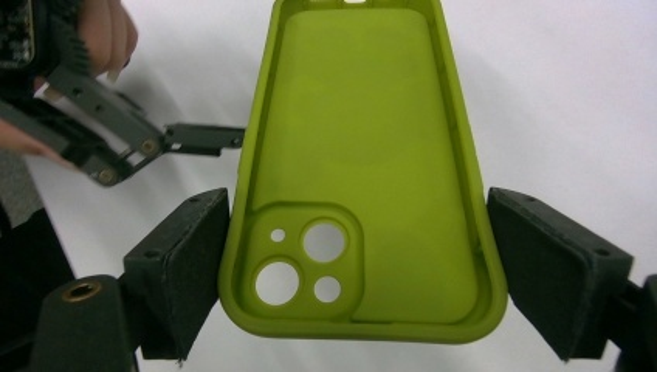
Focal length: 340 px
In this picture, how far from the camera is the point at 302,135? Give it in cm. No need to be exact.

11 centimetres.

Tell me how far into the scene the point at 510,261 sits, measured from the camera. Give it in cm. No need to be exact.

Roughly 8 centimetres.

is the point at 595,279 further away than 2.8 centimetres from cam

yes

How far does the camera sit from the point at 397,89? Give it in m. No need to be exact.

The camera is 0.13 metres from the point at 397,89.

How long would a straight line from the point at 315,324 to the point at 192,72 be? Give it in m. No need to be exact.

I'd say 0.23 metres.

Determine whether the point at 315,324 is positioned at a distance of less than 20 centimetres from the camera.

yes

